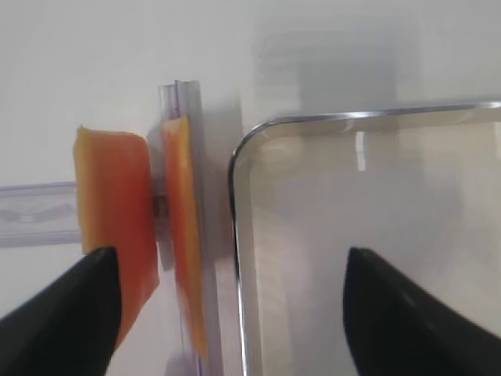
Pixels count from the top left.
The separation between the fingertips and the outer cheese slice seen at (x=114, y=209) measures 71 millimetres.
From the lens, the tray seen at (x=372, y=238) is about 247 millimetres away.
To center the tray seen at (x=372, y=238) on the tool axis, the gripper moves 80 millimetres to the right and 59 millimetres down.
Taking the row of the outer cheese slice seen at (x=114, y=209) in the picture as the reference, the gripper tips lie below it.
